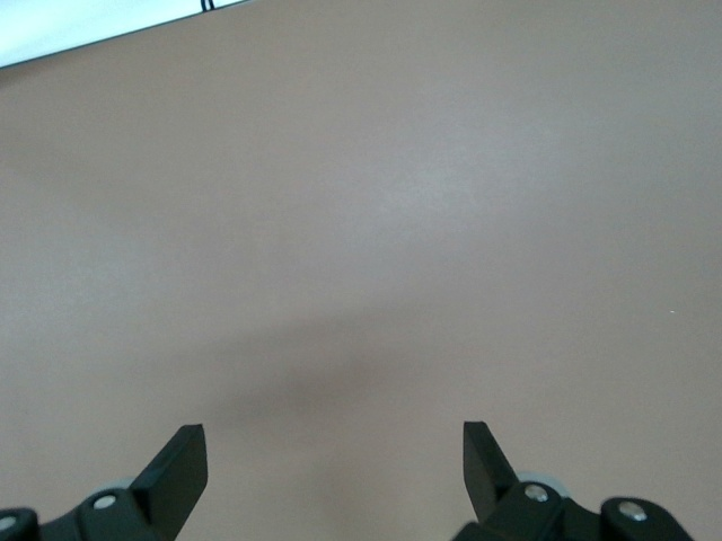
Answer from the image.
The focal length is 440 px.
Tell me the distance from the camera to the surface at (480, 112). That's 24.4 inches.
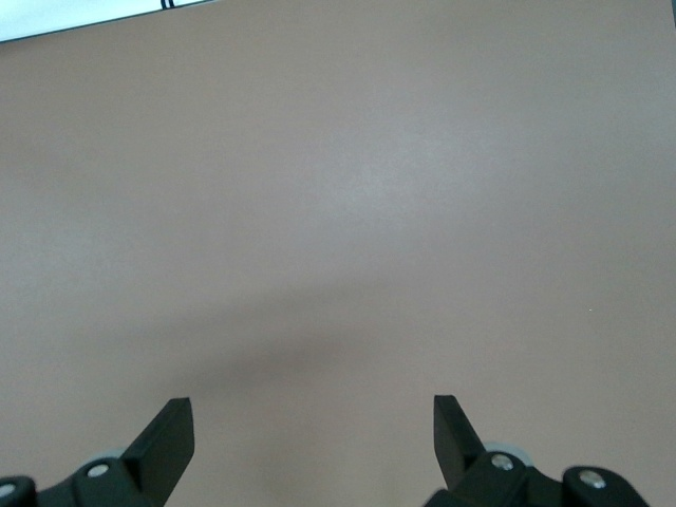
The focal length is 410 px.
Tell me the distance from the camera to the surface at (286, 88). That's 24.5 inches.
